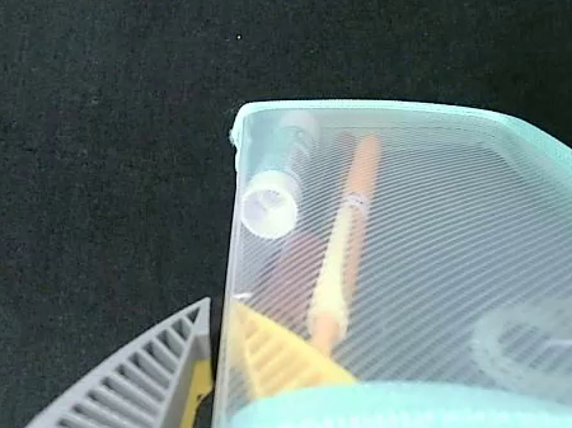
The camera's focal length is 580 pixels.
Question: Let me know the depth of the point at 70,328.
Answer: 23.5 centimeters.

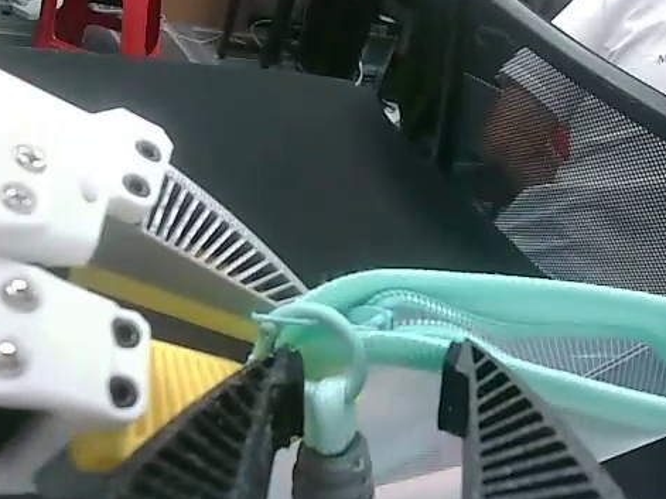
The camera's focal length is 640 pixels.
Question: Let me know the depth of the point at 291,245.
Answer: 48.1 centimeters.

